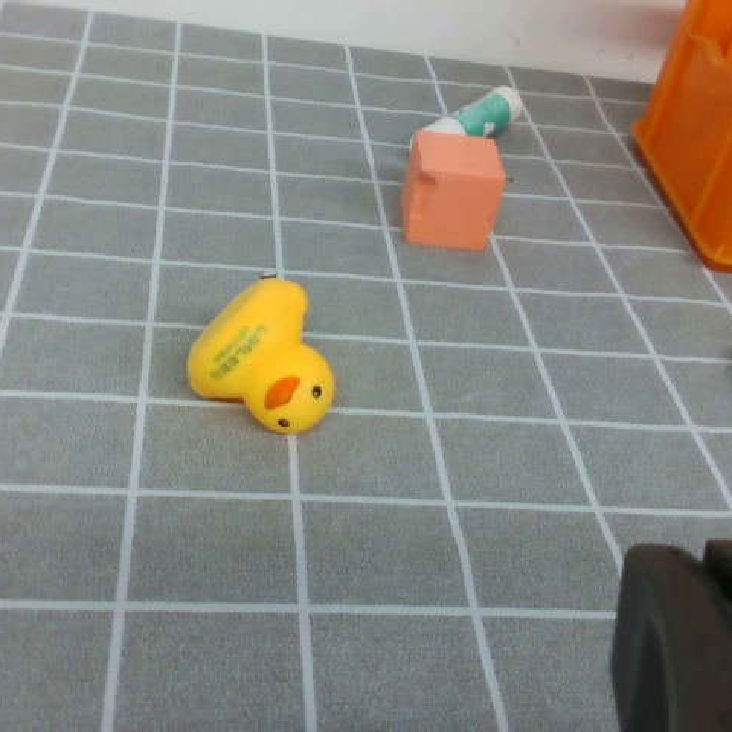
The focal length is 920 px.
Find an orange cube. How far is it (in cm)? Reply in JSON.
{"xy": [455, 191], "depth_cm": 37.5}
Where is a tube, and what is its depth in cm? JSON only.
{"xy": [482, 113], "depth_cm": 46.7}
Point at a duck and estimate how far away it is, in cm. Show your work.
Pixel: (261, 363)
Endpoints: (212, 321), (335, 382)
Apparent span = sqrt((335 - 212)**2 + (382 - 321)**2) = 137 px
True span ~ 4.2 cm
Depth = focal length * true span / apparent span = 920 * 4.2 / 137 = 28.2 cm
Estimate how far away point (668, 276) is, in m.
0.405
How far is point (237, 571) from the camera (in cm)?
25.1
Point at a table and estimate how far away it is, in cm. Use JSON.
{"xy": [34, 505], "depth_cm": 25.7}
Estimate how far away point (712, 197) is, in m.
0.413
